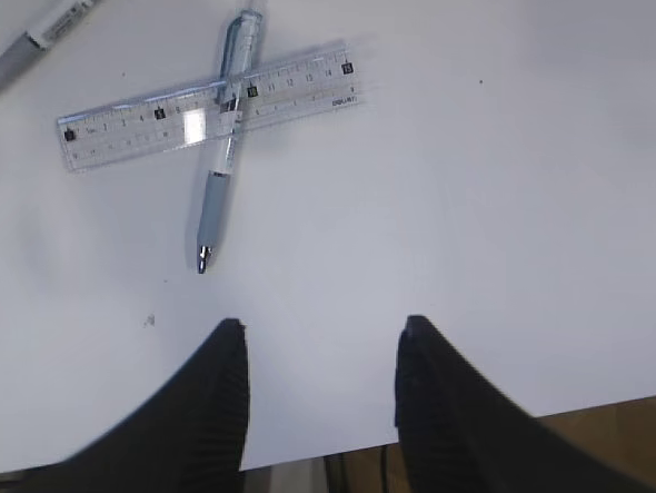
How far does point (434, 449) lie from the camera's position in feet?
0.30

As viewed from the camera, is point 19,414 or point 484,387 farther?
point 19,414

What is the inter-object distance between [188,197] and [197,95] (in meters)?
0.05

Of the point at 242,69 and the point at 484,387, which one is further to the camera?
the point at 242,69

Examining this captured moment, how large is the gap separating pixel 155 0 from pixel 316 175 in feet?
0.40

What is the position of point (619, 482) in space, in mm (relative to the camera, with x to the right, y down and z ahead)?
(33, 27, 65)

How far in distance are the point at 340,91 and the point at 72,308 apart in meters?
0.19

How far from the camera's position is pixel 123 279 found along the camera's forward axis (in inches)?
11.87

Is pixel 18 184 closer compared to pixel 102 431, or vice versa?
pixel 18 184

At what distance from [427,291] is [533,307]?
6.2 centimetres

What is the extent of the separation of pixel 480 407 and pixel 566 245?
255 mm

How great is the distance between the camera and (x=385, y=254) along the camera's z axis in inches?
12.06

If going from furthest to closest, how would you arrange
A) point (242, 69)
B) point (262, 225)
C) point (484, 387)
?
point (262, 225) > point (242, 69) > point (484, 387)

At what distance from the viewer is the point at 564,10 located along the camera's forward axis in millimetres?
287

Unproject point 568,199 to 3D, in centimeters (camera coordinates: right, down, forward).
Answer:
(13.4, -2.6, 30.6)

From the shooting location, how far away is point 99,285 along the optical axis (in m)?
0.30

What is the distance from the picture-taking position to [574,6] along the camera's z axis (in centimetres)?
28.7

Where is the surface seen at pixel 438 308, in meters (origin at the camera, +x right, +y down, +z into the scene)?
(0.063, 0.035, 0.314)

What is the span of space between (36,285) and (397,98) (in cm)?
22.0

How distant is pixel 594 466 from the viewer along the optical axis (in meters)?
0.07

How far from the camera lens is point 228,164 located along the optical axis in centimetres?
28.5

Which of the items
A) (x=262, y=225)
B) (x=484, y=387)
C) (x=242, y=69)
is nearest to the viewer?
(x=484, y=387)

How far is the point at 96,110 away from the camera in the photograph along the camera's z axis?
283 mm
